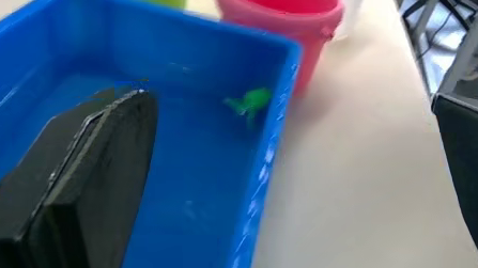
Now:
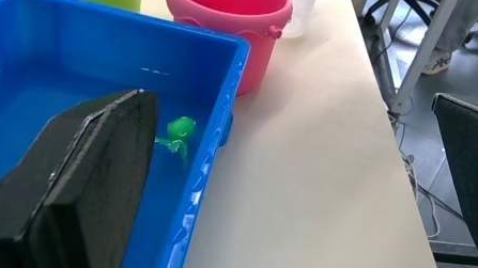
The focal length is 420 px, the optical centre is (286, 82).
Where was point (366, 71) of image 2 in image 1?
[413, 77]
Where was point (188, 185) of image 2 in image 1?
[248, 194]
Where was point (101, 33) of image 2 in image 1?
[149, 32]
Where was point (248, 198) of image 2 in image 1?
[299, 206]
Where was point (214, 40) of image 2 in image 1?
[265, 40]
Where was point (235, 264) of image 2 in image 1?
out of view
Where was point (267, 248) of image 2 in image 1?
[321, 261]
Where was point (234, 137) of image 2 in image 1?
[282, 142]
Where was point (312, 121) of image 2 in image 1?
[361, 127]
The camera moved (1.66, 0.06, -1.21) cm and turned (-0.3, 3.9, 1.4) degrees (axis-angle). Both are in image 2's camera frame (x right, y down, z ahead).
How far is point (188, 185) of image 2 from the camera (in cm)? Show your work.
Match in image 1: (248, 194)
Lens distortion: small
Corrected for the turn = (248, 194) rotated by (0.3, -3.9, -1.4) degrees = (222, 194)
Parallax in x = 222 - 188 = 34 px
Pixels from centre = 222 - 286 = -64 px
Depth = (focal length * move right - pixels from centre * move ahead) / parallax = (420 * 1.66 - (-64) * (-1.21)) / 34 = (697.2 - 77.44) / 34 = 619.76 / 34 = 18.2 cm
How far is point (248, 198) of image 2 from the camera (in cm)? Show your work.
Match in image 1: (299, 206)
Lens distortion: small
Corrected for the turn = (299, 206) rotated by (0.3, -3.9, -1.4) degrees = (273, 204)
Parallax in x = 273 - 248 = 25 px
Pixels from centre = 273 - 286 = -13 px
Depth = (focal length * move right - pixels from centre * move ahead) / parallax = (420 * 1.66 - (-13) * (-1.21)) / 25 = (697.2 - 15.73) / 25 = 681.47 / 25 = 27.3 cm
